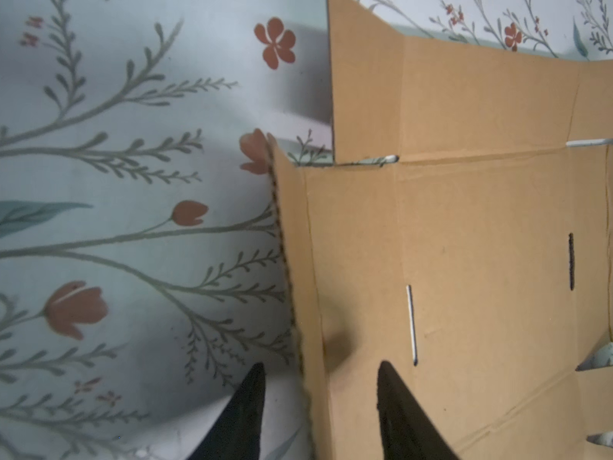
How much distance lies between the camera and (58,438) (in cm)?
8.2

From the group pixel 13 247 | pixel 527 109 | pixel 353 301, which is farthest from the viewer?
pixel 527 109

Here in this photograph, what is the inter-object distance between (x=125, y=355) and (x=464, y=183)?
16.3cm

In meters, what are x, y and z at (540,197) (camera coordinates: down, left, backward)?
(-0.019, -0.149, -0.157)

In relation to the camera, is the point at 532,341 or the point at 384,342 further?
the point at 532,341

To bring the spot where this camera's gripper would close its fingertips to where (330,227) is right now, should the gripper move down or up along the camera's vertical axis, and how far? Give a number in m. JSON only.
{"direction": "up", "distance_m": 0.051}

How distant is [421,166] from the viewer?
12.2 centimetres

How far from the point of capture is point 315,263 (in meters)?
0.10

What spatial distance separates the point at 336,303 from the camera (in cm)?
10.7

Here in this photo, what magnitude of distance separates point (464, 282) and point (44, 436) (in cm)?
17.6

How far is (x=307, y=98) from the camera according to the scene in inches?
4.09

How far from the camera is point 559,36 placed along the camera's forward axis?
160mm

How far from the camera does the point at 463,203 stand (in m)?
0.13

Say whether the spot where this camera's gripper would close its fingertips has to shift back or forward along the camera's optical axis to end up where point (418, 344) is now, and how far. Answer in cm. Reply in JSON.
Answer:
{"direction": "forward", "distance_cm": 3.1}

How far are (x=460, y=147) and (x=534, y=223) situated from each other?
0.260 ft

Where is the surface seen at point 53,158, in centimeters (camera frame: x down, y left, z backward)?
(-2.0, 7.3, -7.9)

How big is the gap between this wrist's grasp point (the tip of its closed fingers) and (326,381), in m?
0.01

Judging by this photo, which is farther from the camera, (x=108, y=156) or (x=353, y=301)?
(x=353, y=301)

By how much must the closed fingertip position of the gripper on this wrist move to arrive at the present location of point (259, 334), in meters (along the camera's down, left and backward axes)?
(-0.012, 0.023, -0.007)

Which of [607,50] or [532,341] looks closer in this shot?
[532,341]

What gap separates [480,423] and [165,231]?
0.620 feet

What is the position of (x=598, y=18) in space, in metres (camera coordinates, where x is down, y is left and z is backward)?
(-0.143, -0.211, -0.175)

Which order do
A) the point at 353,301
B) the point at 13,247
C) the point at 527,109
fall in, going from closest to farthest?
the point at 13,247
the point at 353,301
the point at 527,109

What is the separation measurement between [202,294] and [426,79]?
126 mm

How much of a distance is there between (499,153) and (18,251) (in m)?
0.21

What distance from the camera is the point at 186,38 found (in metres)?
0.09

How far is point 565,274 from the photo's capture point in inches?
6.74
